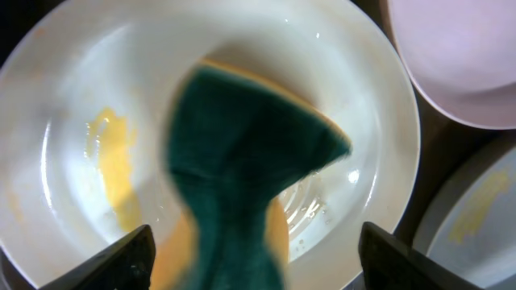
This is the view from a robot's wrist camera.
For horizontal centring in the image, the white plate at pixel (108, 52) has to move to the right.
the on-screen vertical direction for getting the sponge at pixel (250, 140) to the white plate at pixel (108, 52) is up
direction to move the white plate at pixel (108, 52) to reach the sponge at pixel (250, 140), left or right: right
